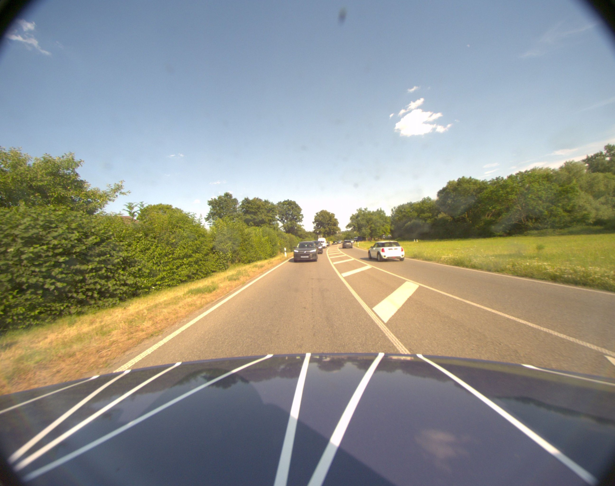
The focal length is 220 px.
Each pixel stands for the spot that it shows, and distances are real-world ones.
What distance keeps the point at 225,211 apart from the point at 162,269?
57546mm

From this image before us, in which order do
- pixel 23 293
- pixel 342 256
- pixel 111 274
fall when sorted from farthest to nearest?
1. pixel 342 256
2. pixel 111 274
3. pixel 23 293

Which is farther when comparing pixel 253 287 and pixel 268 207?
pixel 268 207

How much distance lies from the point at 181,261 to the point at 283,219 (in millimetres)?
67818

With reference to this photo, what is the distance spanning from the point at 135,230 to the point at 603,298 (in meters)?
13.8

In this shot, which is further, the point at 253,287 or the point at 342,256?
the point at 342,256

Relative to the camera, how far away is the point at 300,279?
32.0ft

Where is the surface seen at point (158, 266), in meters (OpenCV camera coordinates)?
(-5.63, 0.78, 8.10)

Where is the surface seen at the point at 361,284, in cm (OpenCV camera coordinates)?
(204, 148, 831)

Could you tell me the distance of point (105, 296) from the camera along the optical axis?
6077 mm

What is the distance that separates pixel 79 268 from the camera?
18.3 feet

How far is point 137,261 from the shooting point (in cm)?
730

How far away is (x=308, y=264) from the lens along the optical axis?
15.6 meters

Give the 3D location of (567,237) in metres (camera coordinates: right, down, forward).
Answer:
(36.15, -1.11, 30.12)

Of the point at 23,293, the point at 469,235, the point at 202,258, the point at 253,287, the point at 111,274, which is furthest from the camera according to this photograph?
the point at 469,235

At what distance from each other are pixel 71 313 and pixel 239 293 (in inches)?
156

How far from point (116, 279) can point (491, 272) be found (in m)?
14.0

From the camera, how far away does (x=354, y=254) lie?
81.8ft

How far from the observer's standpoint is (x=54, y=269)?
4.72m

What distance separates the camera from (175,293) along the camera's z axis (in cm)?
780

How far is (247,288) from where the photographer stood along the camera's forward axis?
8132 millimetres

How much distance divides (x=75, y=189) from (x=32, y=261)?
177 inches

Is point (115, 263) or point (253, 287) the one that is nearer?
point (115, 263)
